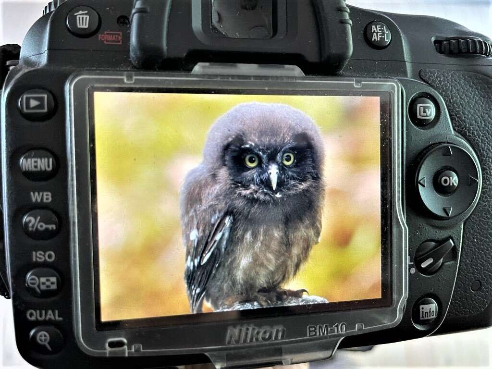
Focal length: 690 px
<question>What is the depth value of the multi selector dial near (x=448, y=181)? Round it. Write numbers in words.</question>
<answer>Fifteen centimetres</answer>
